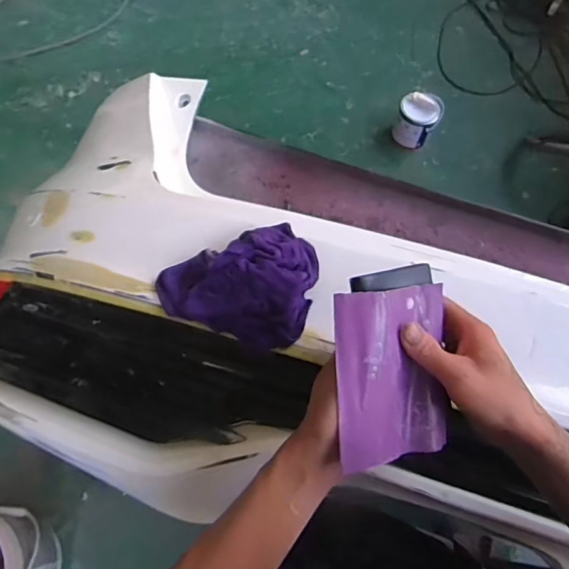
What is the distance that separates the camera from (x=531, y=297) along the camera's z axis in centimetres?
53.9

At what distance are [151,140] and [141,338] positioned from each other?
39.0 cm

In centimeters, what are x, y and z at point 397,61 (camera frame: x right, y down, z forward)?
(51.1, -100.6, 214.7)

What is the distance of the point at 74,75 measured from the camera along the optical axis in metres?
2.036

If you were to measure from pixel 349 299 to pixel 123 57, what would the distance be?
2.127m

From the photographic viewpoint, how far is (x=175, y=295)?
559mm

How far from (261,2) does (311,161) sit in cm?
175.8

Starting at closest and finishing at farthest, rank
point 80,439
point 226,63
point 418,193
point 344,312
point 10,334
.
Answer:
point 344,312 < point 80,439 < point 10,334 < point 418,193 < point 226,63

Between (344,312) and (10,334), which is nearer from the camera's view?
(344,312)

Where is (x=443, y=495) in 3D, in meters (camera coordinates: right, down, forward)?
(0.154, 0.205, 0.462)

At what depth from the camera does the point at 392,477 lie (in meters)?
0.479

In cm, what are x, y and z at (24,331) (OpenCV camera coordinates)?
(-33.4, 6.1, 61.3)

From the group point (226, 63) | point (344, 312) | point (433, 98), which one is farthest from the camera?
point (226, 63)

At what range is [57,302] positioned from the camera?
60.4cm

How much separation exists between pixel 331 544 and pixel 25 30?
8.086 ft

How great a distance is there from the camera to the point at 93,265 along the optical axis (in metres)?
0.609

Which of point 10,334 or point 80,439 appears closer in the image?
point 80,439

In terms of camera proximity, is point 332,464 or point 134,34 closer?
point 332,464

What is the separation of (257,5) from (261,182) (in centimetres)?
177.2

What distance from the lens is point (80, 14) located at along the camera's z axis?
85.96 inches

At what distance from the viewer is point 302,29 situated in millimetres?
2180

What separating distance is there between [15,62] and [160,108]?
1.695m

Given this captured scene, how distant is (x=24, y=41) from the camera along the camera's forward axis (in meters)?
2.118
